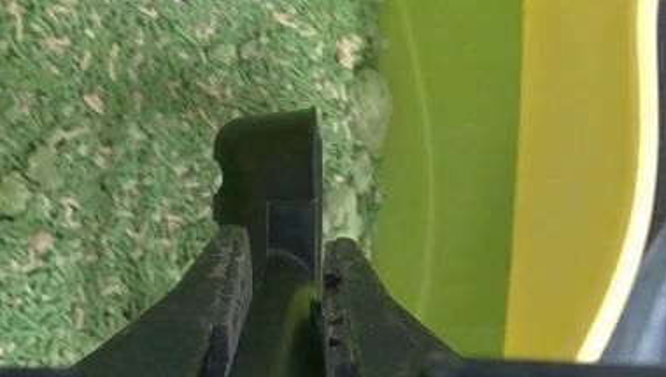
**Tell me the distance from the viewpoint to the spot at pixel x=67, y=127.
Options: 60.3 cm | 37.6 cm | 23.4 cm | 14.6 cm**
23.4 cm

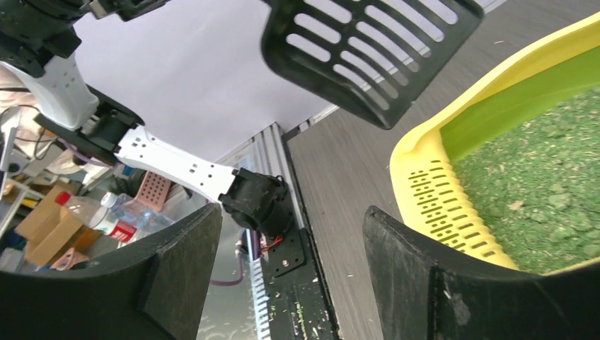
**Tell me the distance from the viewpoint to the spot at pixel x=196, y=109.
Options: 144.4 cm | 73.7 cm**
73.7 cm

